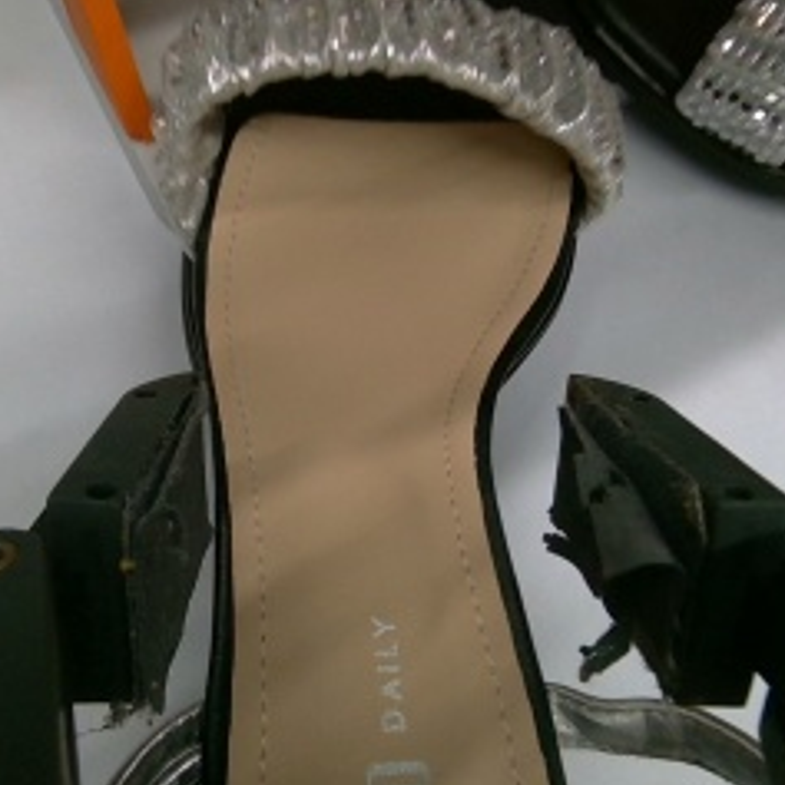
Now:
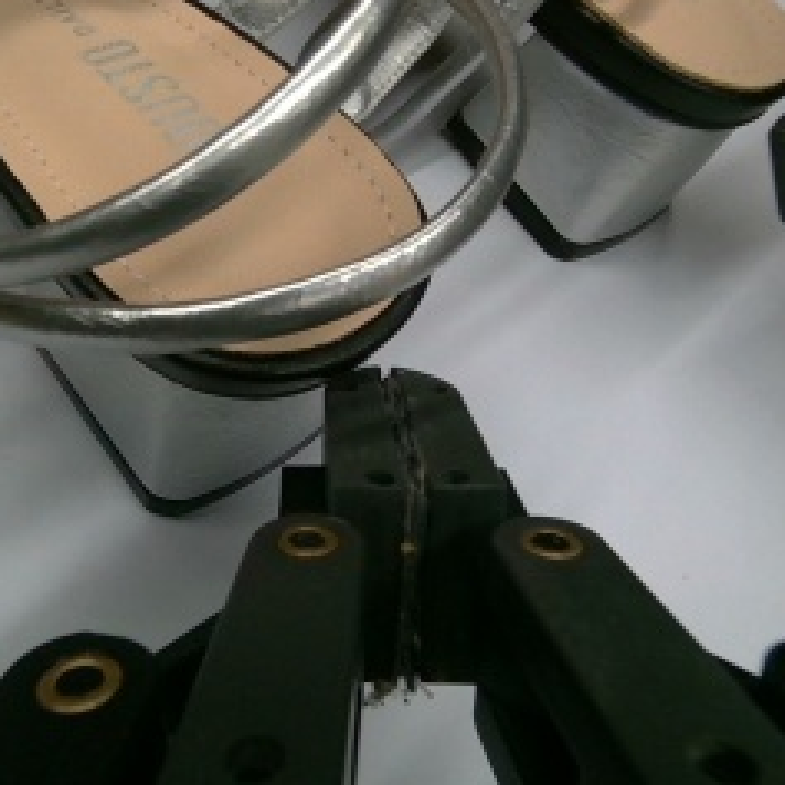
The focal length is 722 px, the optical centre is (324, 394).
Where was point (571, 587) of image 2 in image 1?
on the gripper
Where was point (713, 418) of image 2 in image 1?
out of view
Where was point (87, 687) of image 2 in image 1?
on the gripper
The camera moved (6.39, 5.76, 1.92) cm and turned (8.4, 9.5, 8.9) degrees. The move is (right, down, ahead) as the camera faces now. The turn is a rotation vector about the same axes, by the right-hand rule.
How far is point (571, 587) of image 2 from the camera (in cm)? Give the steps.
Match in image 1: it moves with the camera, so can't triangulate
Depth by eye ~ 6.3 cm
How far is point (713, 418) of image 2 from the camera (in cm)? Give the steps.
Match in image 1: out of view, so can't triangulate
Depth by eye ~ 16.7 cm
